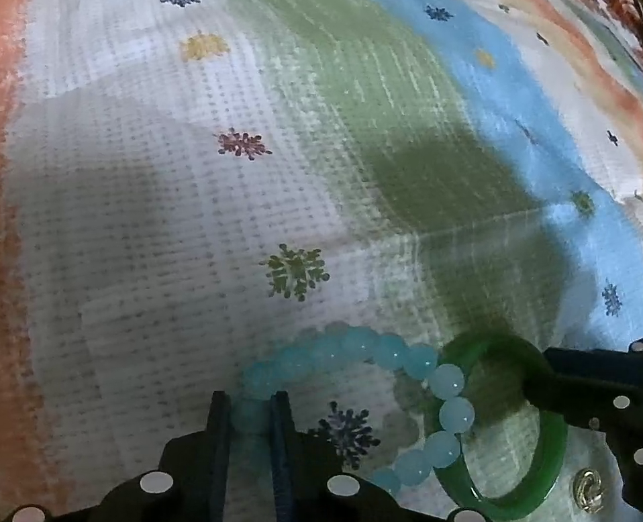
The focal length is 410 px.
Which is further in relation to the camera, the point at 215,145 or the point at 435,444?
the point at 215,145

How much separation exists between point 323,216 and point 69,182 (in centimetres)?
9.2

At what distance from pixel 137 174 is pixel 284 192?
5.3 cm

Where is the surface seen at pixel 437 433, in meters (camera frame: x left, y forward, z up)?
(-0.041, 0.126, -0.056)

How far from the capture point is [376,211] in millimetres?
159

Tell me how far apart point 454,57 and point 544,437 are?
0.735ft

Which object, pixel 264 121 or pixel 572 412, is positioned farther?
pixel 264 121

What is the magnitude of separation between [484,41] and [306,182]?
22.9 cm

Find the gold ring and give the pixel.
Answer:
(589, 488)

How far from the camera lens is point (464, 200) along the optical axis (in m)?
0.180

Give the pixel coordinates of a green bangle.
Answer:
(553, 447)

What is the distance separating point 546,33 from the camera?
14.12 inches

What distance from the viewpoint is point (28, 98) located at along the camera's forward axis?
5.24 inches

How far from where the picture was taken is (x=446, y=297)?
0.153 m

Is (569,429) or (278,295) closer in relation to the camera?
(278,295)

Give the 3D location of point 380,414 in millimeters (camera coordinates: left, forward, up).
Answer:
(-20, 126, -48)

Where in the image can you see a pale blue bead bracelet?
[348, 344]

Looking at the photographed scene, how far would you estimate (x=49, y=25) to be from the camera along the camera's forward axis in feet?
0.505

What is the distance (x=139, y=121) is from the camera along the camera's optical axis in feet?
0.472

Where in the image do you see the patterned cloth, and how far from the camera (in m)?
[106, 198], 0.125 m

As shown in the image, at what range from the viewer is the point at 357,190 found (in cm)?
16.1
